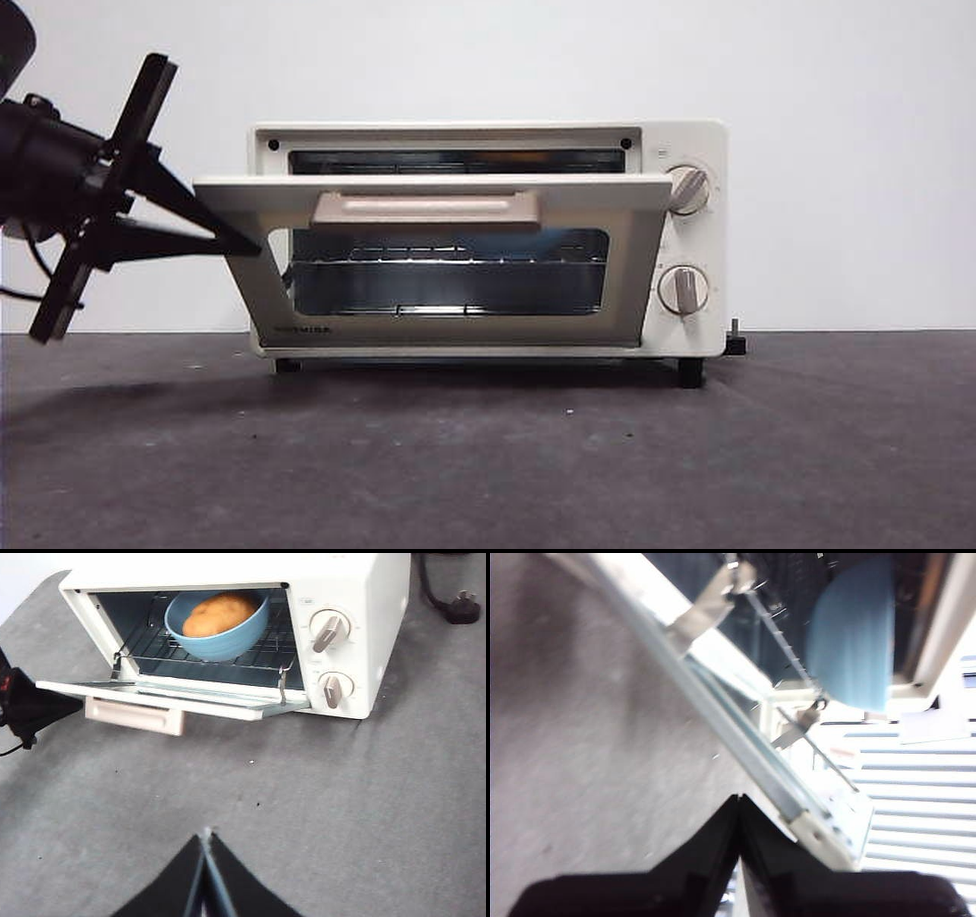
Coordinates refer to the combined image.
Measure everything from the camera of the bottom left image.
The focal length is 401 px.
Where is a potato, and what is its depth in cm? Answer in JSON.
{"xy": [218, 614], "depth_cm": 43.3}
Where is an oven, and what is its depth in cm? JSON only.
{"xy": [361, 633], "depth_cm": 36.4}
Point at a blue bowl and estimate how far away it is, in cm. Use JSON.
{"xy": [217, 632], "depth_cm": 43.4}
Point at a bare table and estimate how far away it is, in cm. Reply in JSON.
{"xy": [344, 803], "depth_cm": 43.4}
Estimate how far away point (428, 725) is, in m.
0.456
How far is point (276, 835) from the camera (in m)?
0.438
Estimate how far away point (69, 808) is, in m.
0.555
